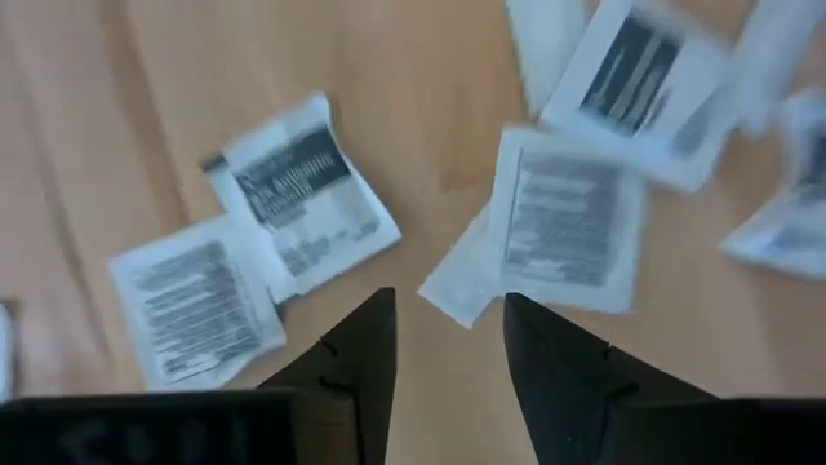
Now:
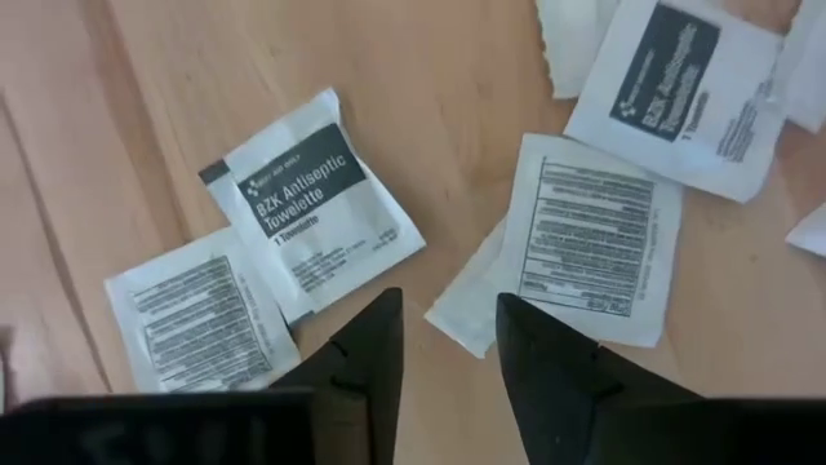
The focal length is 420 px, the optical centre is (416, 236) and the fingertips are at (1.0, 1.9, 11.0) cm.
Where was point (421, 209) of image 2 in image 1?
[399, 205]
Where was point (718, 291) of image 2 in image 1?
[676, 269]
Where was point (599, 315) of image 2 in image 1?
[574, 287]
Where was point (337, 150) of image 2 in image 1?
[326, 149]
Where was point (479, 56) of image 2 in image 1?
[458, 69]
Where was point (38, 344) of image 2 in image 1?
[44, 317]
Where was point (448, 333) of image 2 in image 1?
[440, 307]
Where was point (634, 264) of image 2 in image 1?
[604, 241]
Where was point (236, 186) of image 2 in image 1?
[234, 178]
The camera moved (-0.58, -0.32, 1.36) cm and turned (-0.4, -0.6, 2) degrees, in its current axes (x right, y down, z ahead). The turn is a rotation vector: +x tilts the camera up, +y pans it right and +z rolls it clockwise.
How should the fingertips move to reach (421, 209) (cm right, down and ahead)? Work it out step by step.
Match in image 1: (399, 205)
Lens distortion: small
Corrected for the turn = (399, 205) rotated by (0.4, 0.6, -2) degrees = (402, 203)
Shift in x = 402 - 421 = -19 px
Pixels from centre = 402 - 416 = -14 px
Depth = (focal length * move right - pixels from centre * move ahead) / shift = (420 * (-0.58) - (-14) * 1.36) / (-19) = (-243.6 - (-19.04)) / (-19) = -224.56 / (-19) = 11.8 cm
Right of the camera = (x - centre x) * depth / focal length = (421 - 416) * 11.8 / 420 = 0.1 cm
Down from the camera = (y - centre y) * depth / focal length = (209 - 236) * 11.8 / 420 = -0.8 cm
From the fingertips = (right, down, depth) - fingertips = (0.1, -0.8, 11.8) - (1.0, 1.9, 11.0) = (-0.9, -2.7, 0.8) cm
If I closed now, would that point be between the fingertips? no
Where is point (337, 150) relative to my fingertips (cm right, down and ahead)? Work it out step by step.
Match in image 1: (326, 149)
Lens distortion: small
Corrected for the turn = (326, 149) rotated by (0.4, 0.6, -2) degrees = (327, 149)
Shift in x = 327 - 337 = -10 px
Pixels from centre = 327 - 416 = -89 px
Depth = (focal length * move right - pixels from centre * move ahead) / shift = (420 * (-0.58) - (-89) * 1.36) / (-10) = (-243.6 - (-121.04)) / (-10) = -122.56 / (-10) = 12.3 cm
Right of the camera = (x - centre x) * depth / focal length = (337 - 416) * 12.3 / 420 = -2.3 cm
Down from the camera = (y - centre y) * depth / focal length = (150 - 236) * 12.3 / 420 = -2.5 cm
From the fingertips = (right, down, depth) - fingertips = (-2.3, -2.5, 12.3) - (1.0, 1.9, 11.0) = (-3.3, -4.4, 1.3) cm
If I closed now, would that point be between the fingertips? no
